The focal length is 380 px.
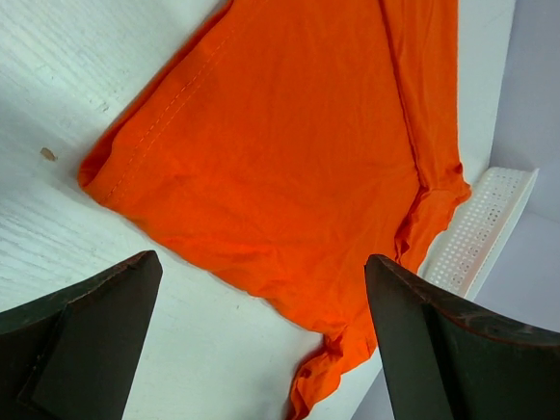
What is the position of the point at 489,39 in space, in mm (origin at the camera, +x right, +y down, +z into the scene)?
(268, -218, 489)

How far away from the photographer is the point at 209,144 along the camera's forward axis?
20.7cm

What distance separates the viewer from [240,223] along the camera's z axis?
0.826ft

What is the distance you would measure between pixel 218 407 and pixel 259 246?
0.170 m

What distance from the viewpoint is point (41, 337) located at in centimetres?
7.6

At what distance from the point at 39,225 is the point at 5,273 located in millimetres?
24

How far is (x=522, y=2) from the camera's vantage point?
54.0cm

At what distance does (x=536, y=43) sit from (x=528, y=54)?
2.2 centimetres

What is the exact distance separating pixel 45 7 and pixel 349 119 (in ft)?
0.734

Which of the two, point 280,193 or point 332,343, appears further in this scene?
point 332,343

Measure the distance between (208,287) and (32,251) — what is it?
0.396 feet

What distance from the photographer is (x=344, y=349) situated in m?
0.541

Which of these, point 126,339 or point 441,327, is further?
point 126,339

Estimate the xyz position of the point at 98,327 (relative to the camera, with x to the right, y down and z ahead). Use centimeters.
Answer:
(-4.9, 3.2, 10.0)

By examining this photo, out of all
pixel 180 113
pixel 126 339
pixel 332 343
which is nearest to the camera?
pixel 126 339

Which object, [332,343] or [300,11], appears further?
[332,343]

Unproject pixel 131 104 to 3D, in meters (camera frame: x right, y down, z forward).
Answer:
(-0.066, -0.047, 0.167)

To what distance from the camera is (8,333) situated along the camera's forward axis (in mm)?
69

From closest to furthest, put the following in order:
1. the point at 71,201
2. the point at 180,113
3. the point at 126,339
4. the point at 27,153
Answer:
the point at 126,339 < the point at 27,153 < the point at 71,201 < the point at 180,113

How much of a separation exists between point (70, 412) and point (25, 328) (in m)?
0.027

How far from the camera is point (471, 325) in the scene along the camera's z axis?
0.077 metres

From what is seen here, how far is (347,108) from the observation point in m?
0.297

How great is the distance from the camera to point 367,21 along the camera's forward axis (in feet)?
0.889
